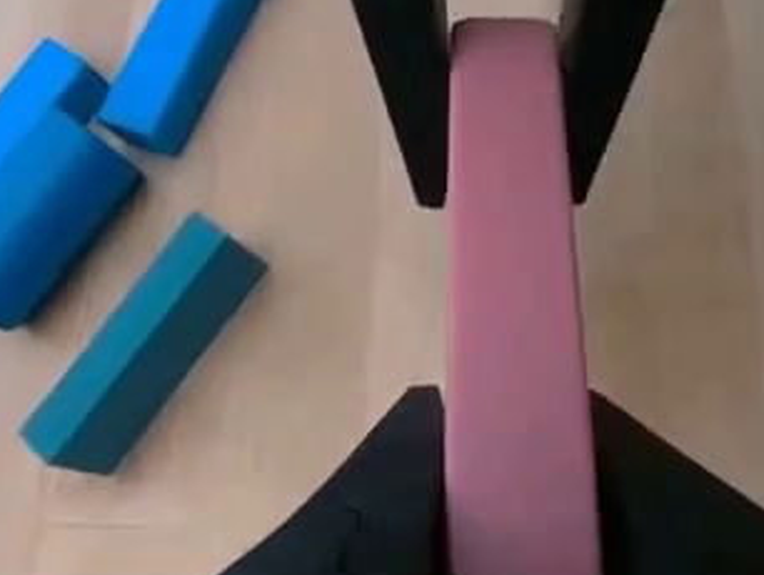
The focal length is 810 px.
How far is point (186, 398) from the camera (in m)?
0.22
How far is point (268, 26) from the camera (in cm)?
25.4
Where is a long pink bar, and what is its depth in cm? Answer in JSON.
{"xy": [518, 431], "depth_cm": 7.6}
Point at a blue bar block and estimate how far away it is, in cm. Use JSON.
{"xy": [163, 86], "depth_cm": 24.0}
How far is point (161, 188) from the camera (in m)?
0.24
